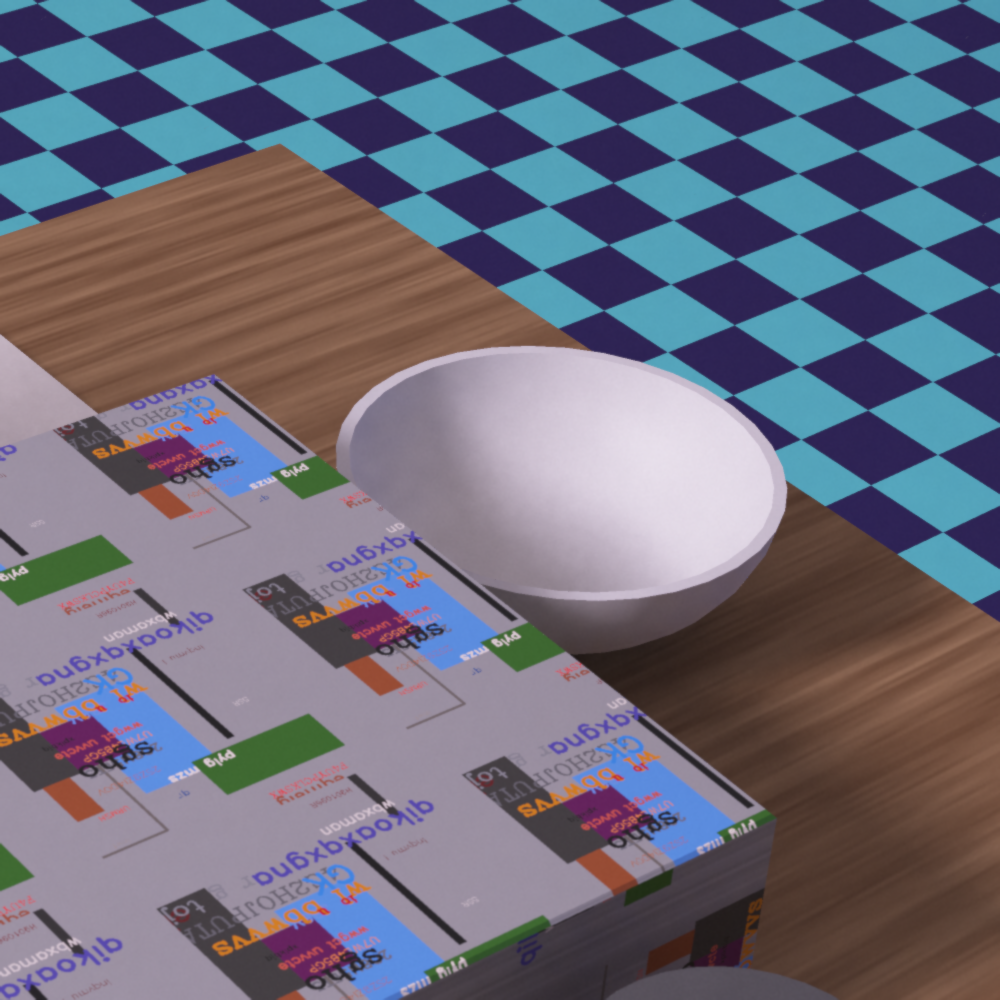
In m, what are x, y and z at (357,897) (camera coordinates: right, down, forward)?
(-0.026, 0.072, 0.671)

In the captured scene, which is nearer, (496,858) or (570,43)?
(496,858)

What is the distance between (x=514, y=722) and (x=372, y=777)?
0.111 ft

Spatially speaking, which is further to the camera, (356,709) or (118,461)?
(118,461)

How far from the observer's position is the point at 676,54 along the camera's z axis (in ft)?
8.64

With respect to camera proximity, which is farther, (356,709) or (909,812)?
(909,812)

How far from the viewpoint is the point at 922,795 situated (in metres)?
0.80

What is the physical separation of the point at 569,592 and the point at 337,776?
0.348 feet

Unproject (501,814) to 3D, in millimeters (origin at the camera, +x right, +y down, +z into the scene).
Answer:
(0, 59, 695)

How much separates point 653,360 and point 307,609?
5.103ft

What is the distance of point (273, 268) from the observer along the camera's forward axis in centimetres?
95.6

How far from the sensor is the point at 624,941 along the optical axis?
68.9 centimetres

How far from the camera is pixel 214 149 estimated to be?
2.46m

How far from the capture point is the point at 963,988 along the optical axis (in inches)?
29.43

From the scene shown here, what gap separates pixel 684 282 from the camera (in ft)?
7.78

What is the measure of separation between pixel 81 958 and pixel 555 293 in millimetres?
1710

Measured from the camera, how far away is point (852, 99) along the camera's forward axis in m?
2.60
